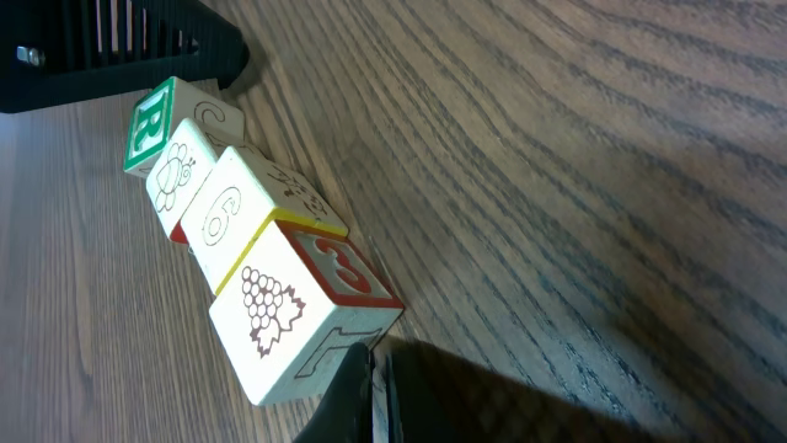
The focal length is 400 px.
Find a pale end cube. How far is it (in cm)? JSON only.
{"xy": [304, 303], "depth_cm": 8.4}
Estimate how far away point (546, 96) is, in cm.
9.7
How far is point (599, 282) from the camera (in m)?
0.08
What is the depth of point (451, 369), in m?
0.09
